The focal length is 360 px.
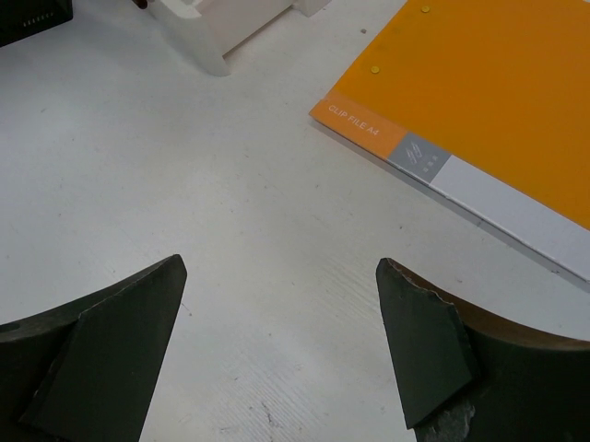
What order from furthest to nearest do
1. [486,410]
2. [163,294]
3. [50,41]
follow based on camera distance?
[50,41] → [163,294] → [486,410]

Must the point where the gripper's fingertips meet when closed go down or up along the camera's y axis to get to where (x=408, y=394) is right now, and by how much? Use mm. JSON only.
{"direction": "down", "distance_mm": 36}

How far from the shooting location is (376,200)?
0.31 metres

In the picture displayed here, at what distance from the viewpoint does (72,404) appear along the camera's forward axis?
0.08 m

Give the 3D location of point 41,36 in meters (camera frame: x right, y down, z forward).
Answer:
(-0.328, -0.247, 0.463)

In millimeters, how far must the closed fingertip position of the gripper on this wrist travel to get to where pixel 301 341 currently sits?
157

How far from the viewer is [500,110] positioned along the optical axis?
1.014 ft

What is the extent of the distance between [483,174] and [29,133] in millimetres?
481

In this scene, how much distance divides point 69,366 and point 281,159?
28.6 cm

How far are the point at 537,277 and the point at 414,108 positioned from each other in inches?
6.78

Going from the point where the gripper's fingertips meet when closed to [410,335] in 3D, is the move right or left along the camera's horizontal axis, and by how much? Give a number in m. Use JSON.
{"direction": "right", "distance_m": 0.042}

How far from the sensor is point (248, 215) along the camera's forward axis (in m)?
0.33

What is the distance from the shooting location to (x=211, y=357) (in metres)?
0.29

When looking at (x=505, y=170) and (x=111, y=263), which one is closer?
(x=505, y=170)

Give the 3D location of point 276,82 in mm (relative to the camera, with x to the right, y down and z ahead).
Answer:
(-20, -149, 373)

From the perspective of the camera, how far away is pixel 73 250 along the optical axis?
1.153ft

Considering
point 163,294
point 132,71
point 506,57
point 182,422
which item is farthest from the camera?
point 132,71

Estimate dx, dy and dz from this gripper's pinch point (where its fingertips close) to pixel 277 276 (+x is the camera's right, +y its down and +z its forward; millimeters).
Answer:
(-9, 26, 158)

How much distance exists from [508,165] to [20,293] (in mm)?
458

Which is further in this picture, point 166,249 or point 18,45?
point 18,45

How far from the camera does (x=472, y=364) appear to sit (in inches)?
2.82

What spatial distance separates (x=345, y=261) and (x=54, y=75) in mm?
420

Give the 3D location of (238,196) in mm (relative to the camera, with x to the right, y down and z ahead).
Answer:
(-53, -28, 339)

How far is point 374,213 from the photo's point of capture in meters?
0.31

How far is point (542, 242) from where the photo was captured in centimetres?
26.8

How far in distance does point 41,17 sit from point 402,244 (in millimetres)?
519

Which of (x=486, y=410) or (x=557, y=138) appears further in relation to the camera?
(x=557, y=138)
